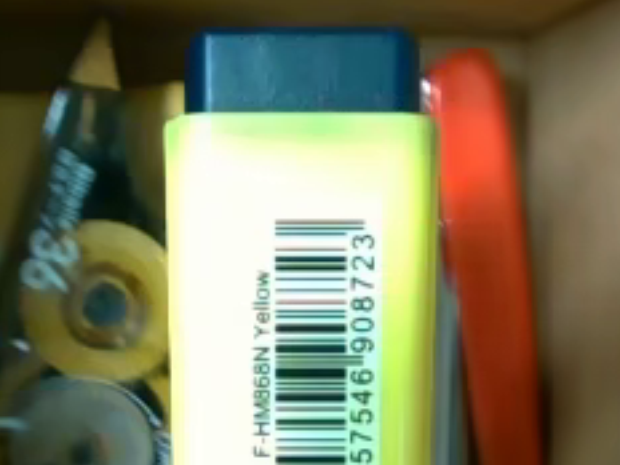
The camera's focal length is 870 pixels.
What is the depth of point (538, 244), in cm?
18.2
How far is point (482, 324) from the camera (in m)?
0.174
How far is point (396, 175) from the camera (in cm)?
7.4
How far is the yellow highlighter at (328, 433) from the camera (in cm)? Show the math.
Physical size ≈ 2.3 cm
Opposite edges: (174, 437), (428, 432)
Size in pixels = √((428 - 174)² + (437 - 432)²) = 254 px
Distance = focal length × physical size / size in pixels = 870 × 2.3 / 254 = 7.9 cm
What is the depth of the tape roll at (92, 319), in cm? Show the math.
Physical size ≈ 2.8 cm
Opposite edges: (94, 220), (94, 378)
Size in pixels = 378 - 220 = 158 px
Distance = focal length × physical size / size in pixels = 870 × 2.8 / 158 = 15.4 cm
